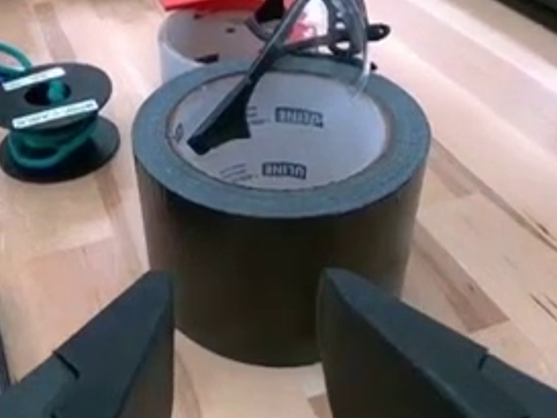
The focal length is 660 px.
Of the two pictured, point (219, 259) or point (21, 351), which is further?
point (21, 351)

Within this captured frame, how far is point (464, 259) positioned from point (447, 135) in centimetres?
9.5

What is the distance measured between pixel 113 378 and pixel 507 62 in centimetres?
41.0

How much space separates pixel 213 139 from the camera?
0.757 feet

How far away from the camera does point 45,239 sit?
0.972 ft

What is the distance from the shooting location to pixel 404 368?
7.7cm

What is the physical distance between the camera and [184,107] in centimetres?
25.0

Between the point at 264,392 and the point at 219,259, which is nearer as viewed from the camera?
the point at 219,259

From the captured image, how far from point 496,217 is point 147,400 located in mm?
269

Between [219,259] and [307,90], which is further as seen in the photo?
[307,90]

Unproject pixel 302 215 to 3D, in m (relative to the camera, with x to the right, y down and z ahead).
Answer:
(0.006, 0.002, 0.202)

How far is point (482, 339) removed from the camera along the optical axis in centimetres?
26.2

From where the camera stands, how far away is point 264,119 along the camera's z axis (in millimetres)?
277

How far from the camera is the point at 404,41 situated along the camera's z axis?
1.478ft

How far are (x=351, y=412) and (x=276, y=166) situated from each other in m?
0.194

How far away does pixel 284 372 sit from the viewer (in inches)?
9.73

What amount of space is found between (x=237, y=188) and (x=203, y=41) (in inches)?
7.59

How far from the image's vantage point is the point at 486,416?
0.065 m

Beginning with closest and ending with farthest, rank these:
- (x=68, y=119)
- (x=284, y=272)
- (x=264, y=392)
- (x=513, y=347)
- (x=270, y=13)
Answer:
1. (x=284, y=272)
2. (x=264, y=392)
3. (x=513, y=347)
4. (x=68, y=119)
5. (x=270, y=13)

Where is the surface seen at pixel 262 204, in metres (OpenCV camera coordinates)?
(-0.006, -0.001, 0.204)

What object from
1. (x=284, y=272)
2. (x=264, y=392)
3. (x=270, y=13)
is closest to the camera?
(x=284, y=272)

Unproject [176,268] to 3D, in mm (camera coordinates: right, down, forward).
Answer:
(-37, 21, 234)

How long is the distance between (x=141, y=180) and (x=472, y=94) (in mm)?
241
